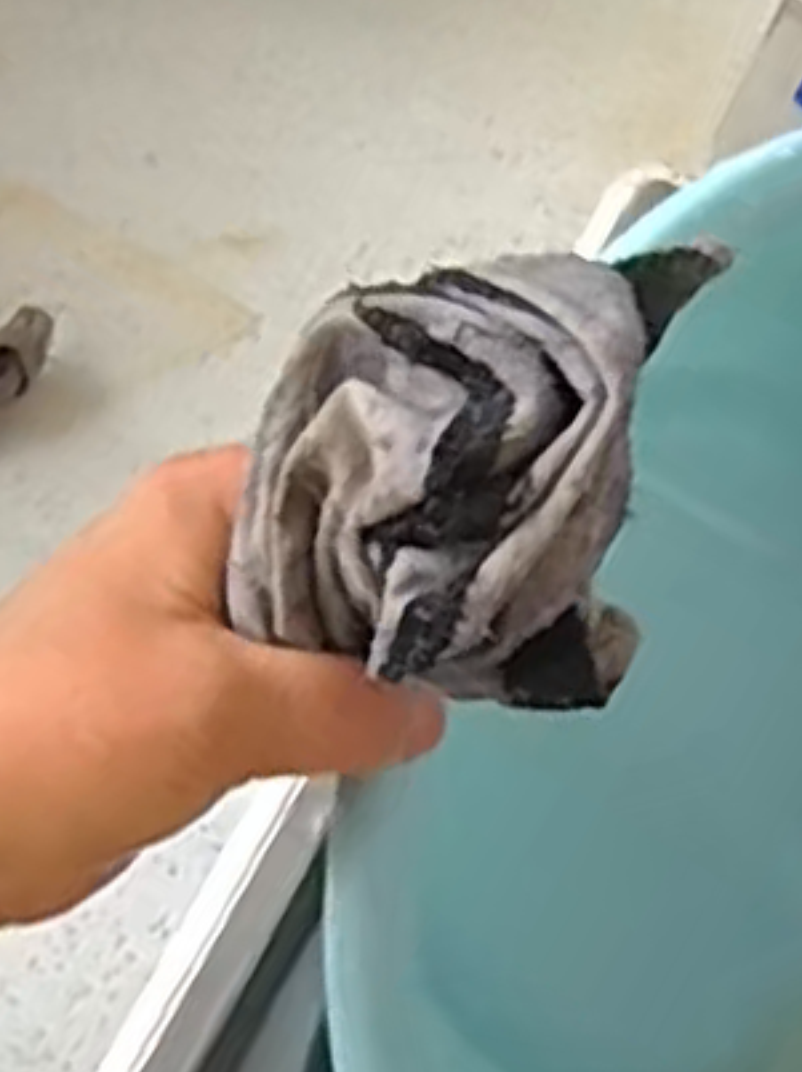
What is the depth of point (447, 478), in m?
0.237
